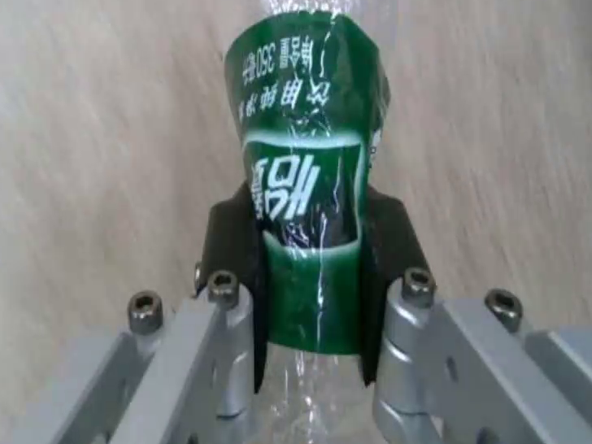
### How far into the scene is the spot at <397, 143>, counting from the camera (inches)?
The spot at <397, 143> appears at a camera distance of 7 in.

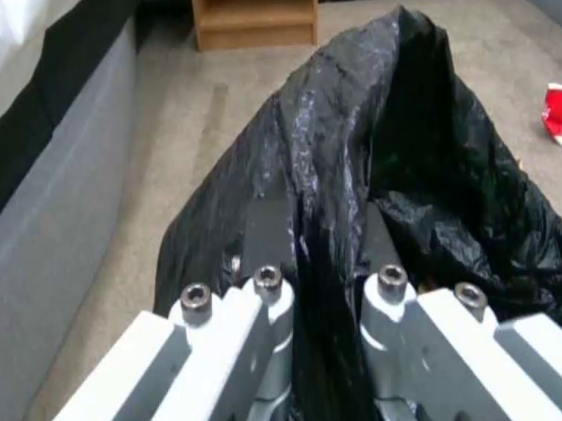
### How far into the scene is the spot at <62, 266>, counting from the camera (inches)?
The spot at <62, 266> appears at a camera distance of 21 in.

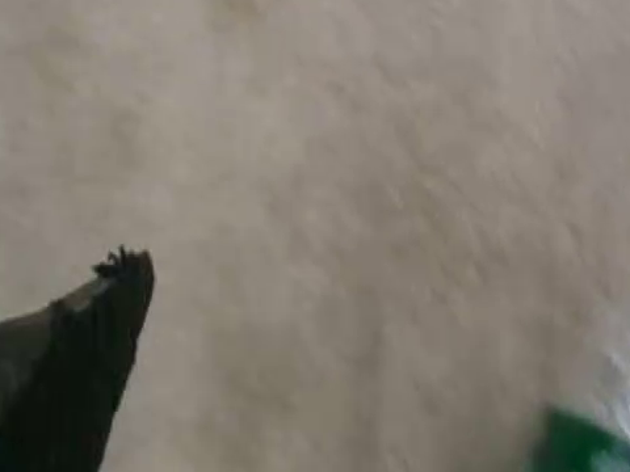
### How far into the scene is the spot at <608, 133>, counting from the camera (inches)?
The spot at <608, 133> appears at a camera distance of 10 in.

